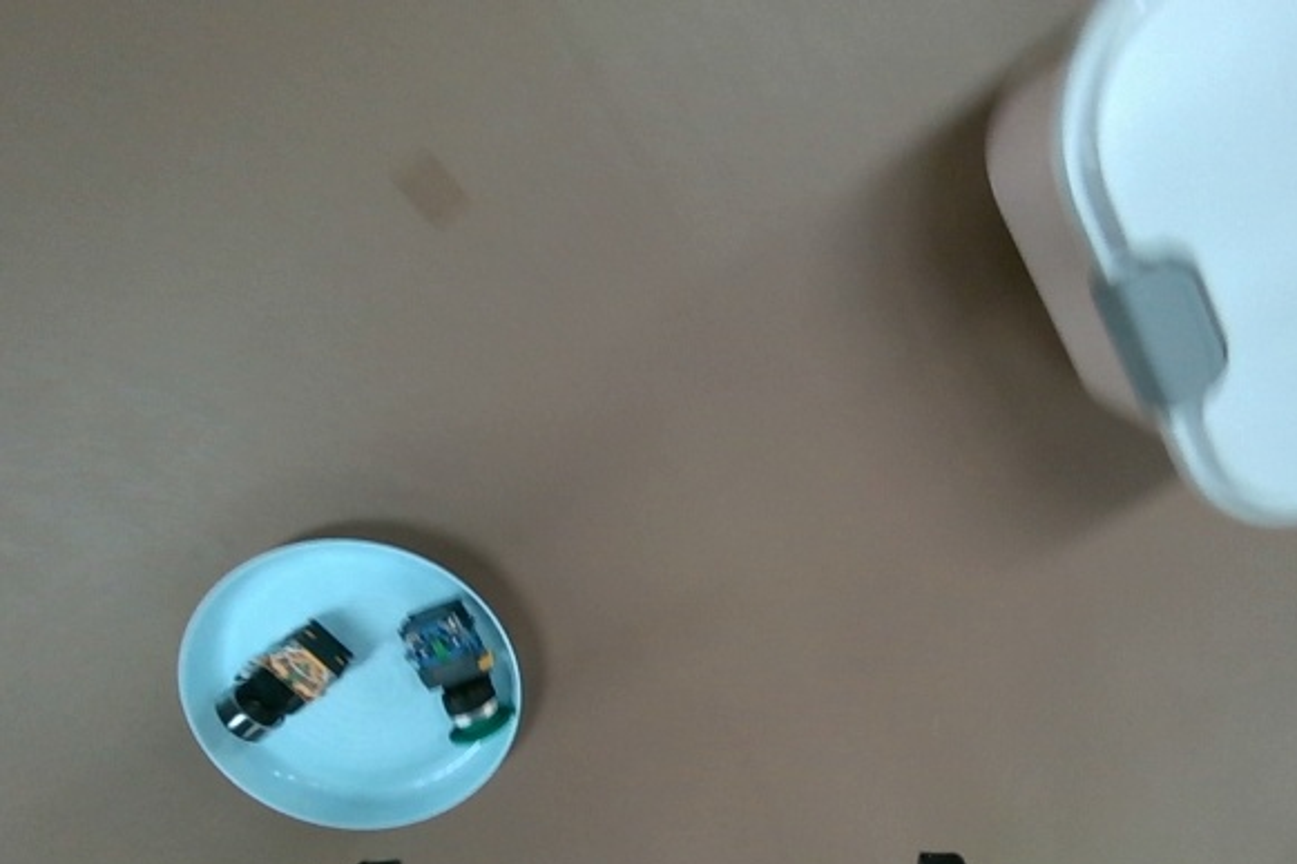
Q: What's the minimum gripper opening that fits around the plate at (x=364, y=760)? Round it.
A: 0.19 m
